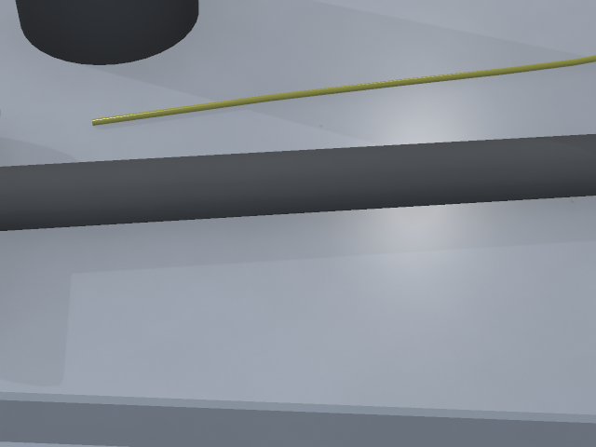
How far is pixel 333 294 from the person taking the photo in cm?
38.9

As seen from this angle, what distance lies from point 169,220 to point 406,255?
9.3cm

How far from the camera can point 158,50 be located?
0.493 meters

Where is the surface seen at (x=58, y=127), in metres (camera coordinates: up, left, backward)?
(0.042, 0.105, -0.455)

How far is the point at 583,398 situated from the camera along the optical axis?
0.357m

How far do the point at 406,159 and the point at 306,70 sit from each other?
0.101 m

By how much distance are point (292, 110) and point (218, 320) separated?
4.89 inches

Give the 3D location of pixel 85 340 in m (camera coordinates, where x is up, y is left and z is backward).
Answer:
(-0.042, 0.076, -0.373)

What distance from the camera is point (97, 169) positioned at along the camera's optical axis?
0.399 m

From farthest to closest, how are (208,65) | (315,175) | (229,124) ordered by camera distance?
(208,65)
(229,124)
(315,175)

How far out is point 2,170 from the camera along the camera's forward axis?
397 millimetres

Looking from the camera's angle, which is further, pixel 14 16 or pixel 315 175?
pixel 14 16

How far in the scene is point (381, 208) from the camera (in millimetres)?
416

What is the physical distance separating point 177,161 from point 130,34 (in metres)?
0.103

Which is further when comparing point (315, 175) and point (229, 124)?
point (229, 124)

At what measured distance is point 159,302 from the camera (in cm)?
38.5

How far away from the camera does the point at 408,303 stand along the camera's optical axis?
38.7 centimetres

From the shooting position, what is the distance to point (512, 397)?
1.172ft

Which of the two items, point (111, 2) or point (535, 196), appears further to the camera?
point (111, 2)

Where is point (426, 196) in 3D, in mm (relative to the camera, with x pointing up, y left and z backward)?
(11, -50, -408)

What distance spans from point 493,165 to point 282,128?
9.8 cm

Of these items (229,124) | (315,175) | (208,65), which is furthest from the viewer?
(208,65)

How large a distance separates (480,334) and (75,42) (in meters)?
0.232
